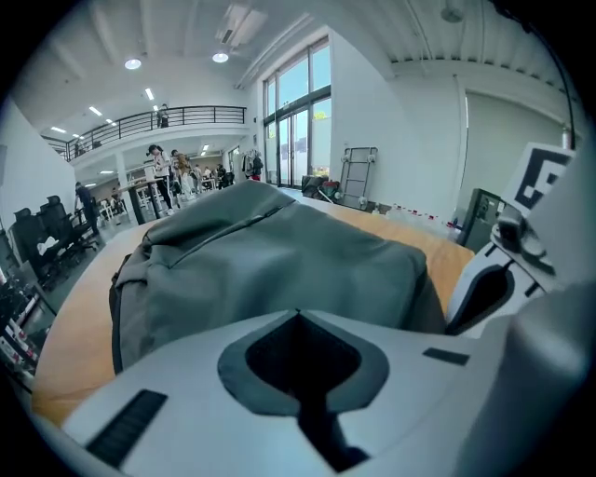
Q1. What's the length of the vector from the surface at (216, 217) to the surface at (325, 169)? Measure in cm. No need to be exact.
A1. Approx. 342 centimetres

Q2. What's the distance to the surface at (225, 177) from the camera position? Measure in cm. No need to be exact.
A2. Approx. 503 centimetres

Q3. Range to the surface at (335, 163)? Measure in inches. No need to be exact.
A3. Approx. 99 inches

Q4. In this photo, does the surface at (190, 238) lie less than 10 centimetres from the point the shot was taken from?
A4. No

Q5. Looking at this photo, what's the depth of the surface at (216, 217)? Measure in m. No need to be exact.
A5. Approx. 0.19 metres

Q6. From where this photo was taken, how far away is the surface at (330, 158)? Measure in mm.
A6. Approx. 2584 millimetres

